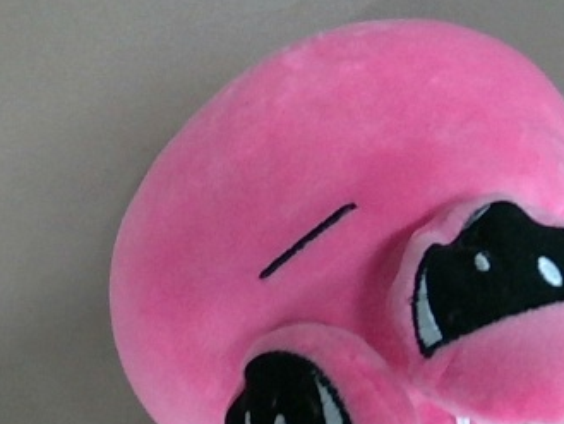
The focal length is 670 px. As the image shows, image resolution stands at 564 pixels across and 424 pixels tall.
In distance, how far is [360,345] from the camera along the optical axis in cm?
16.4

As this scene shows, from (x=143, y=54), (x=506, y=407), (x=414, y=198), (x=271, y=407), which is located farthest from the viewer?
(x=143, y=54)

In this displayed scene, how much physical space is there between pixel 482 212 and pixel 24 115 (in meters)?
0.22

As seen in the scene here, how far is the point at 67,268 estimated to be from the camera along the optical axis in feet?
1.06

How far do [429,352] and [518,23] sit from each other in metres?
0.20

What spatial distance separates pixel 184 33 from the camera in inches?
11.60

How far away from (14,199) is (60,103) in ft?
0.17

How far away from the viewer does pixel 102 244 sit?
0.32 meters

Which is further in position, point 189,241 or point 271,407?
point 189,241

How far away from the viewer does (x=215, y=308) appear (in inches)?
7.72

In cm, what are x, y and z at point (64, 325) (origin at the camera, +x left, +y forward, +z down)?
(10.9, 33.0, 5.7)

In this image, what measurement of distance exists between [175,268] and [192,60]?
12.4 centimetres

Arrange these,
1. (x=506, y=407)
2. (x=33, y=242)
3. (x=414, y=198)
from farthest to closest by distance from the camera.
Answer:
(x=33, y=242), (x=414, y=198), (x=506, y=407)

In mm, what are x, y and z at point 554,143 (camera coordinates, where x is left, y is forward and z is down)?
(-86, 209, -21)

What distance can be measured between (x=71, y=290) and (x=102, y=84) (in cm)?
10.0

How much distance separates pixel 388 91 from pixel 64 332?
0.21 meters

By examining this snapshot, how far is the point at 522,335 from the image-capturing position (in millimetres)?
139

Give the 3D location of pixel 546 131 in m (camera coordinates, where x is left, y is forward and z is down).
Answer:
(-0.083, 0.209, -0.025)

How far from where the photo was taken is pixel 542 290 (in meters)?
0.14

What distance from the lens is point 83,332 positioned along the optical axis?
331 mm

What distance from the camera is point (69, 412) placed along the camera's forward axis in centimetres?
34.4

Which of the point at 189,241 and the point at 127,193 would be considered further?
the point at 127,193
